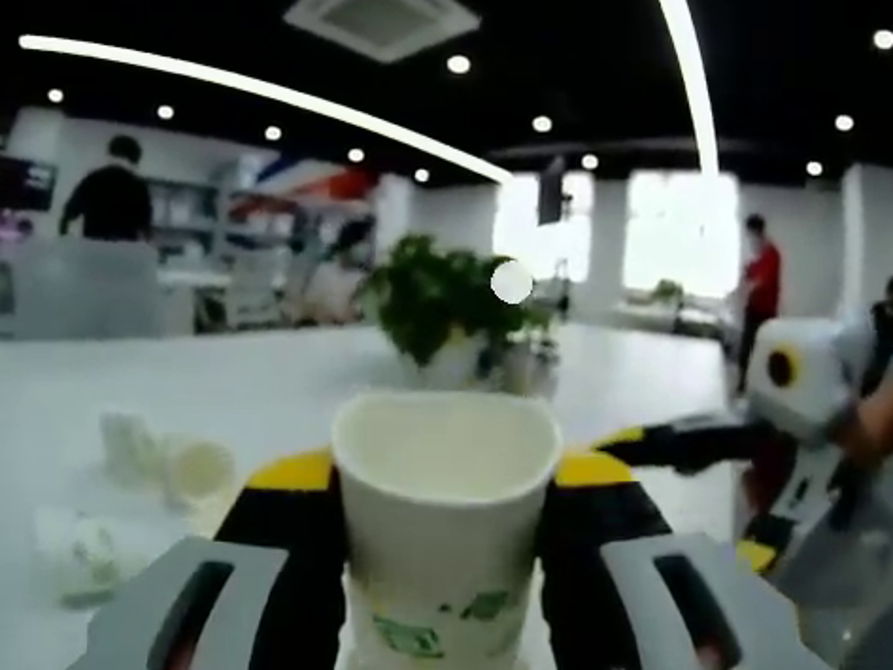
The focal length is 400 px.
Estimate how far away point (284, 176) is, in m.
5.463
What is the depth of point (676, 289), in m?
3.703
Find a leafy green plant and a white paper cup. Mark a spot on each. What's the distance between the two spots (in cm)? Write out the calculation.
Leafy green plant: at (433, 297), depth ~ 70.5 cm
White paper cup: at (446, 576), depth ~ 7.5 cm
Gap in the image plane ~ 4.1 cm
Depth gap = 70.5 - 7.5 = 63.0 cm
Straight-line distance = sqrt(gap in the image plane**2 + depth gap**2) = sqrt(4.1**2 + 63.0**2) = 63.1 cm
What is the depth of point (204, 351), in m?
0.847
